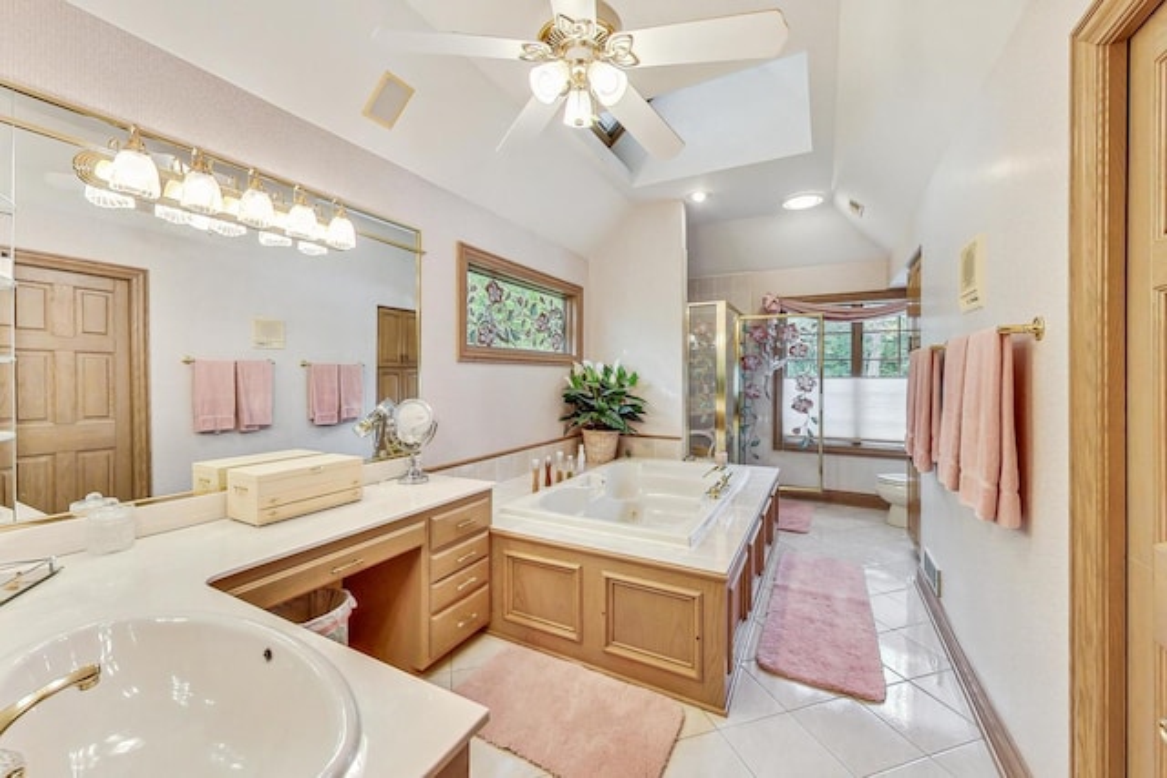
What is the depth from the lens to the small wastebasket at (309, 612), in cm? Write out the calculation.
Opposite edges: (273, 609), (349, 643)
Real size across the view ≈ 33.2 cm
Apparent size = √((349 - 273)² + (643 - 609)²) = 83 px
Focal length ≈ 470 px
Depth = focal length × real size / apparent size = 470 × 33.2 / 83 = 188.0 cm
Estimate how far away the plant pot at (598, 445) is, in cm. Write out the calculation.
Opposite edges: (582, 438), (620, 438)
Real size across the view ≈ 31.9 cm
Apparent size = 620 - 582 = 38 px
Depth = focal length × real size / apparent size = 470 × 31.9 / 38 = 394.6 cm
